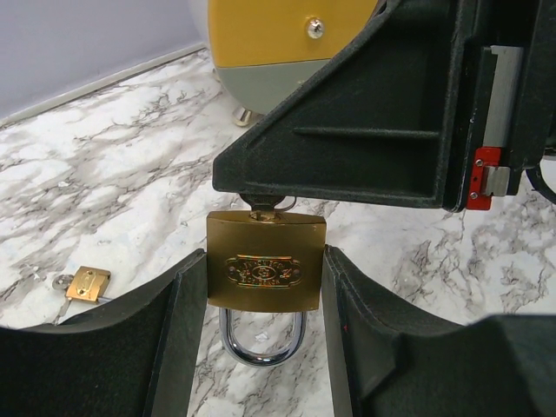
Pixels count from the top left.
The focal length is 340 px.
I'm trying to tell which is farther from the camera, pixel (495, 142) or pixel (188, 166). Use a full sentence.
Out of pixel (495, 142) and pixel (188, 166), the one further from the camera is pixel (188, 166).
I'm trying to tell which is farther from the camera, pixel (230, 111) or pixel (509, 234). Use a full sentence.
Out of pixel (230, 111) and pixel (509, 234), the one further from the camera is pixel (230, 111).
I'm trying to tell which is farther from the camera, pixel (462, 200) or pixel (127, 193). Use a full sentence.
Out of pixel (462, 200) and pixel (127, 193), the one further from the camera is pixel (127, 193).
